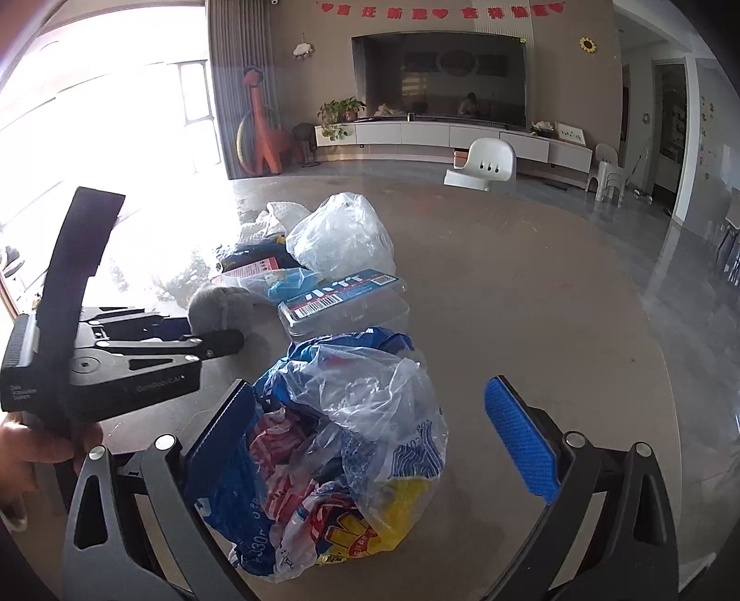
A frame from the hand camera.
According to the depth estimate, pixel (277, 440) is 12.4 cm from the camera.
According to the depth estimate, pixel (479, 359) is 19.5 cm from the camera.
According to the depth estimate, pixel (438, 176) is 213.5 cm from the camera.
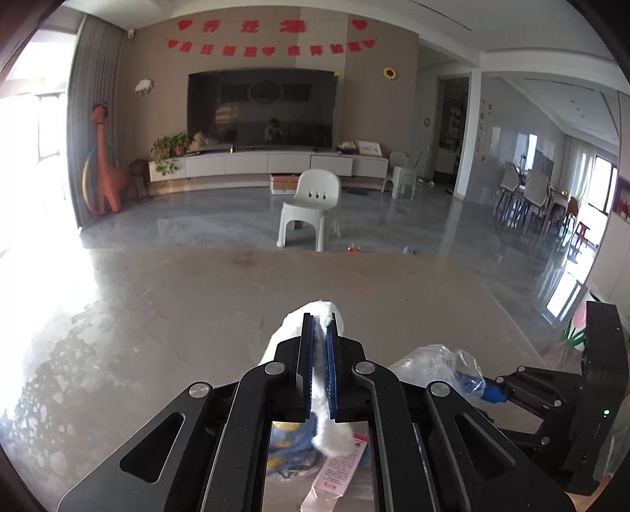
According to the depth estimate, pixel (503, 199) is 307.4 cm from the camera.
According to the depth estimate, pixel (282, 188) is 241.6 cm from the camera.
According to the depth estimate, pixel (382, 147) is 267.6 cm from the camera.
